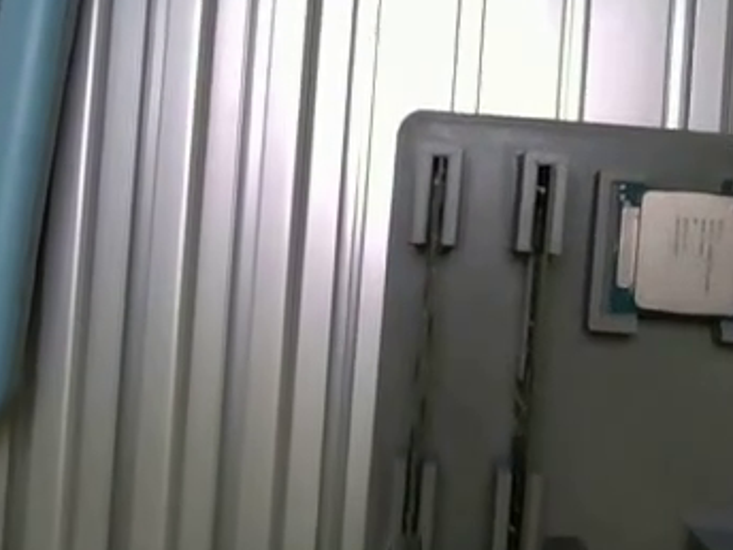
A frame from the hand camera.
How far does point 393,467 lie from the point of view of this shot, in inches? 12.2 in
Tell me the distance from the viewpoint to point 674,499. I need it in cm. 30.2 cm
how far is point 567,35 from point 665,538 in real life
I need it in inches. 7.5 in
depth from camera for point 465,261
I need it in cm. 30.7 cm
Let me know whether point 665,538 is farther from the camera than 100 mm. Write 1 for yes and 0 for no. 1
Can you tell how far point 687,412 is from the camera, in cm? 30.1 cm
